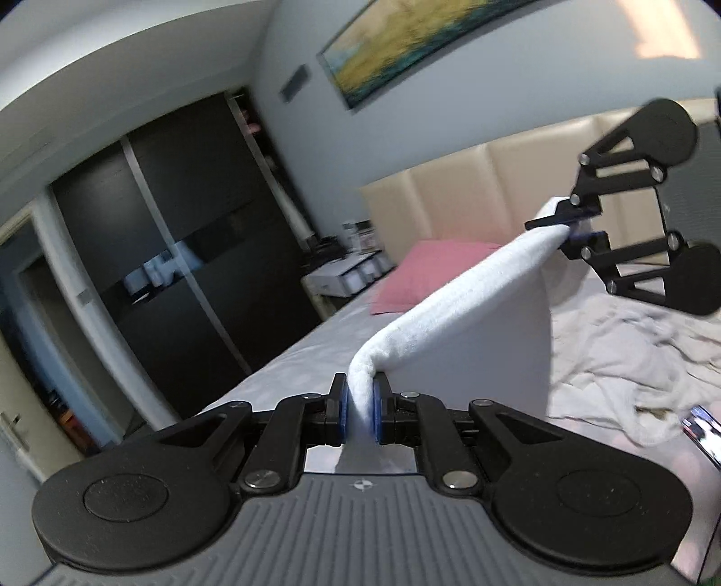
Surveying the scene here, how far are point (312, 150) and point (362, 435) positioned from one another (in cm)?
239.6

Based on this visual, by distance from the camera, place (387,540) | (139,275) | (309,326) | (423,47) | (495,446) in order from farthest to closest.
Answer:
(309,326) → (139,275) → (423,47) → (495,446) → (387,540)

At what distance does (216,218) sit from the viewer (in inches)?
88.40

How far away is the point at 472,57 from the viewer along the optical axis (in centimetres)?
100.5

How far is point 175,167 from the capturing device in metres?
2.071

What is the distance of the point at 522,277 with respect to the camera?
170 mm

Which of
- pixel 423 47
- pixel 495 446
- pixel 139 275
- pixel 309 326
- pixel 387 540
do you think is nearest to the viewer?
pixel 387 540

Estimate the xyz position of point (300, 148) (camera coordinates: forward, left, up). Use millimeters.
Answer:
(2295, 489, 1143)

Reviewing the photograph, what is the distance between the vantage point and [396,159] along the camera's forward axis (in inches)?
65.52

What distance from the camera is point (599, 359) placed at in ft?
1.859

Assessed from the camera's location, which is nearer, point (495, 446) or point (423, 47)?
point (495, 446)

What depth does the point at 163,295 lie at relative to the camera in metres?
2.035

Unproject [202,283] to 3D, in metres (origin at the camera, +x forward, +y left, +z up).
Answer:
(2.180, 1.153, 0.140)

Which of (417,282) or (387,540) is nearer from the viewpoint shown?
(387,540)

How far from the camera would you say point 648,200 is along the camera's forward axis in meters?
0.744

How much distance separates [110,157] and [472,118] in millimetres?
2447

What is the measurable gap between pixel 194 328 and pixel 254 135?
159.1 cm

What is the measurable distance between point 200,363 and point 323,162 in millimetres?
1655

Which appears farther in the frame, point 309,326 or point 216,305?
point 309,326

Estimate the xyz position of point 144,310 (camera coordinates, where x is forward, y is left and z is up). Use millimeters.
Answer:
(1960, 1519, -48)

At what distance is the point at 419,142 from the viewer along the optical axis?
4.852 feet

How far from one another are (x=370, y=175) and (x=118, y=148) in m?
1.926

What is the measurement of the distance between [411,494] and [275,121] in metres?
2.801
